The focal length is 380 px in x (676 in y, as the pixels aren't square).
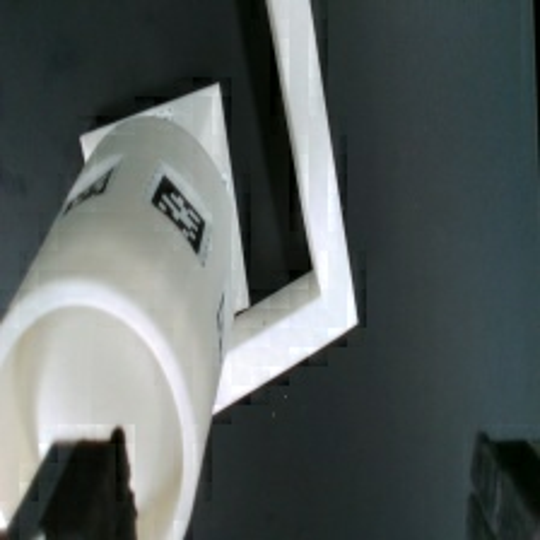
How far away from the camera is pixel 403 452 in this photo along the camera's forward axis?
11.89 inches

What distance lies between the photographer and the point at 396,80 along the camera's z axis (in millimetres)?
254

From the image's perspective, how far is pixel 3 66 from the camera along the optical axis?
0.749 feet

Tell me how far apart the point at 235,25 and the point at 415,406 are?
207mm

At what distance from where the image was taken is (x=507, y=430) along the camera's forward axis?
1.011 feet

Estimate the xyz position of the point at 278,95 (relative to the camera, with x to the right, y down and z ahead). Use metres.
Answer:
(0.003, -0.062, 0.247)

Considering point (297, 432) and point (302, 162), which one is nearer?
point (302, 162)

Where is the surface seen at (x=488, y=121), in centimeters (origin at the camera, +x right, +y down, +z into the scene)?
(14.9, -5.6, 26.5)

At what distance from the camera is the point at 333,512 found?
30.5cm

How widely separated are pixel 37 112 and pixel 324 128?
0.575 feet

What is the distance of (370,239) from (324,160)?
6.3cm

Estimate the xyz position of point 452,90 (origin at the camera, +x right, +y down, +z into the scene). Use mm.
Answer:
(121, -67, 259)

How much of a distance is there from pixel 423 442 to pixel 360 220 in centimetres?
11.7

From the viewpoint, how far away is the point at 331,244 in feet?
0.777

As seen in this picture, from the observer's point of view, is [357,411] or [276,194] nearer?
[276,194]

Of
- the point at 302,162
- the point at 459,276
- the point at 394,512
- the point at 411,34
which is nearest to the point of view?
the point at 302,162

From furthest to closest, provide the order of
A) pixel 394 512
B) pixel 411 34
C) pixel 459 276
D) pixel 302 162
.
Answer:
pixel 394 512, pixel 459 276, pixel 411 34, pixel 302 162

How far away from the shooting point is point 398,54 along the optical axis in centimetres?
25.1

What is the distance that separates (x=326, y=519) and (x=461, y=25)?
22.6 centimetres

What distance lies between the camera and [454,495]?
0.313m

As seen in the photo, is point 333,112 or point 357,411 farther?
point 357,411

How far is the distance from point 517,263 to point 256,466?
0.214 meters

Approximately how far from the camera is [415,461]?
0.998 feet
